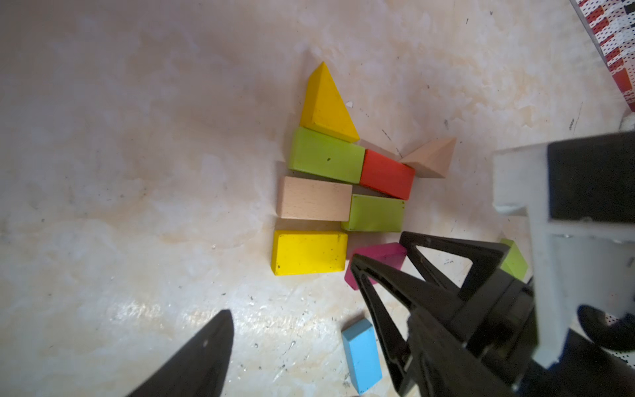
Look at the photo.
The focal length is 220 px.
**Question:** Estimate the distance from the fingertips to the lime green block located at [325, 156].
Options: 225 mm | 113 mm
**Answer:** 113 mm

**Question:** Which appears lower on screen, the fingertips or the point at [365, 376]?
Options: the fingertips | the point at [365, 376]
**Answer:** the point at [365, 376]

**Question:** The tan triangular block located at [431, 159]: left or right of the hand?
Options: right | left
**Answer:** right

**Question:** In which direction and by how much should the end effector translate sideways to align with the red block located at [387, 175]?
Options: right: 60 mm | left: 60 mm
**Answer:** right: 60 mm

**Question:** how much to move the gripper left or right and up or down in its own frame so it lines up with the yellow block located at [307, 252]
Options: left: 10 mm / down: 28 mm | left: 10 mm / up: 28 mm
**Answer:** left: 10 mm / down: 28 mm

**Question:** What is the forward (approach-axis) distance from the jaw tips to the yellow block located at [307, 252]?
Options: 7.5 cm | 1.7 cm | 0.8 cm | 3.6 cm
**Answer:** 7.5 cm

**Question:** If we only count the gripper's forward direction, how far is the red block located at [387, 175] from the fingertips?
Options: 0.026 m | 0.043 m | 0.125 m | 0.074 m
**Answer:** 0.125 m

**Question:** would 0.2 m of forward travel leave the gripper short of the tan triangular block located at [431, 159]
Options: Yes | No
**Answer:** No

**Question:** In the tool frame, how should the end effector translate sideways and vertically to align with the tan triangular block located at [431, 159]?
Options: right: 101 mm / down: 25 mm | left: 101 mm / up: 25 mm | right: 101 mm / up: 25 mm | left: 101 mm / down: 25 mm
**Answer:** right: 101 mm / up: 25 mm

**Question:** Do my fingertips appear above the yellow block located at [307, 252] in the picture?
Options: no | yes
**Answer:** no

